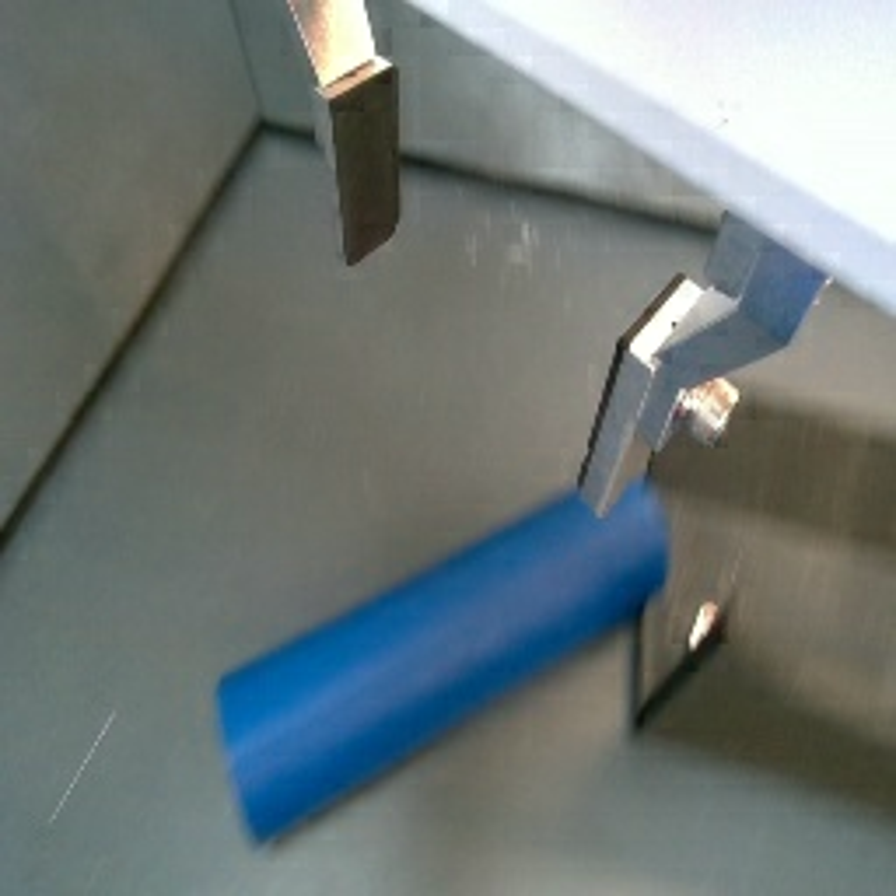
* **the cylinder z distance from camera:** 0.16 m
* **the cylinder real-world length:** 0.15 m
